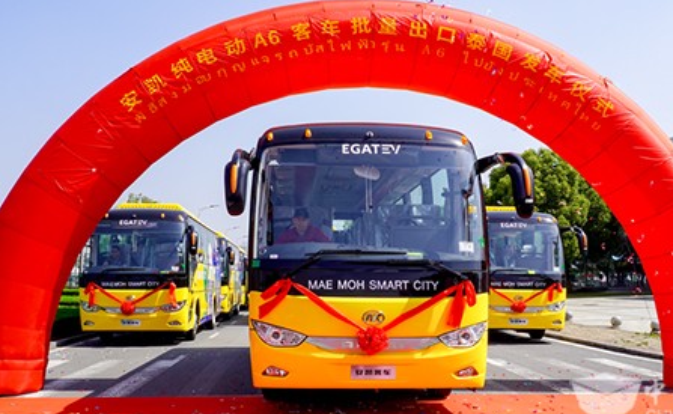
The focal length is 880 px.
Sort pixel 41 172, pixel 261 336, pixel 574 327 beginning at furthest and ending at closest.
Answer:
pixel 574 327, pixel 41 172, pixel 261 336

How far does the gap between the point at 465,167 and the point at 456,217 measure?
2.10ft

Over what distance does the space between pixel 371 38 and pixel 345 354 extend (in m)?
5.07

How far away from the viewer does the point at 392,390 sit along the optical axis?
9450 millimetres

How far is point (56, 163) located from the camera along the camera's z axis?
11.6 metres

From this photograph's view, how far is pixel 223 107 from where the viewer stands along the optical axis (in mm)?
12248

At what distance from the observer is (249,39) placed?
11.9 m

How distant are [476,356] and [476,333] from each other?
23 centimetres

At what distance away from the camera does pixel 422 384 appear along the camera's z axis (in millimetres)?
8806

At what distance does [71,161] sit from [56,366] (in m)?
4.92

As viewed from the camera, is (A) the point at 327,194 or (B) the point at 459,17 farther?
(B) the point at 459,17

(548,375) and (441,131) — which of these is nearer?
(441,131)

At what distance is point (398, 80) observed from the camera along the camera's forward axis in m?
12.7

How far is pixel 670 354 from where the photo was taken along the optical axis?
11.7 m

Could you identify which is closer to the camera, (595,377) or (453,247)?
(453,247)

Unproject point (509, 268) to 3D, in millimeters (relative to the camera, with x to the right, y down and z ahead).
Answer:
(4055, 1444, 20553)

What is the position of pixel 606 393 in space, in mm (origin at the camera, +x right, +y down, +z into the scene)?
(3424, 2371, 11173)

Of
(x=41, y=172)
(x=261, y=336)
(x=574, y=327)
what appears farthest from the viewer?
(x=574, y=327)

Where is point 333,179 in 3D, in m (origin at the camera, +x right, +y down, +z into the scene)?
(-0.03, -0.29, 9.44)

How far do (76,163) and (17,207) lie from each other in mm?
927

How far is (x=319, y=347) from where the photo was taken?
8784 millimetres

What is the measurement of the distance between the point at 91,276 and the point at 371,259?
37.2ft

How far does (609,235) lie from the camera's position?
221 ft
